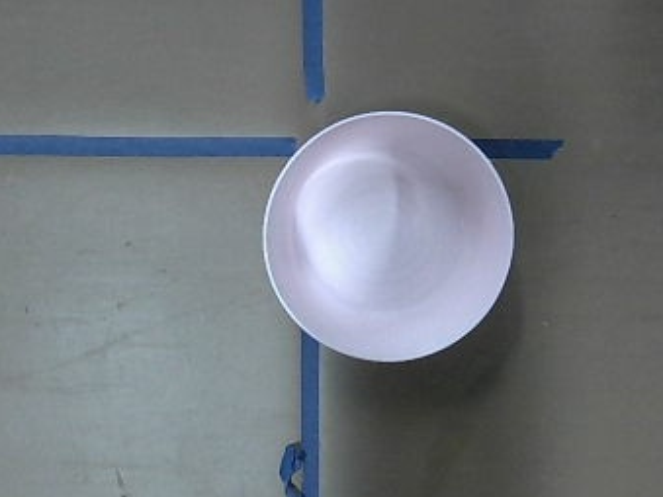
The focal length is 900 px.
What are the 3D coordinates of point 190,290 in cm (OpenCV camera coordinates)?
(-7.4, 2.2, 47.6)

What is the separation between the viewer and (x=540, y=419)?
1.591 feet

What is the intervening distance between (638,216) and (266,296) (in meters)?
0.20

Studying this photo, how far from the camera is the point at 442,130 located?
42.3 centimetres

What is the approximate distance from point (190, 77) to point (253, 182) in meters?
0.06

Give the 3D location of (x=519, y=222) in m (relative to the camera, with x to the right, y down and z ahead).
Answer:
(0.098, -0.014, 0.472)

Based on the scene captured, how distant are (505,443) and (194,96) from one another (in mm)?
246

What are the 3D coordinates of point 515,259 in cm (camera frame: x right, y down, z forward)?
(9.7, 0.6, 47.4)

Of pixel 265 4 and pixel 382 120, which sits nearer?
pixel 382 120

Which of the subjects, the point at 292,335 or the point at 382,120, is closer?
the point at 382,120

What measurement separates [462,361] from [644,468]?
0.389 feet

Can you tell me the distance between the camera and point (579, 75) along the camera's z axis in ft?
1.52

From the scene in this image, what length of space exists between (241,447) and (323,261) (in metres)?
0.11

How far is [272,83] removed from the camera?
0.46m

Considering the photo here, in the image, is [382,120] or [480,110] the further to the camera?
[480,110]

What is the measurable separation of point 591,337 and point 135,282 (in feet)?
0.80

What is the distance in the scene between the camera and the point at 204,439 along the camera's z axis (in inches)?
19.15

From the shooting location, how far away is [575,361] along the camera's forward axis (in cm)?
48.1

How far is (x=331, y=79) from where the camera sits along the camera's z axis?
463mm

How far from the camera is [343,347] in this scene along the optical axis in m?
0.44

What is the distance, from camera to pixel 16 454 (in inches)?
19.18
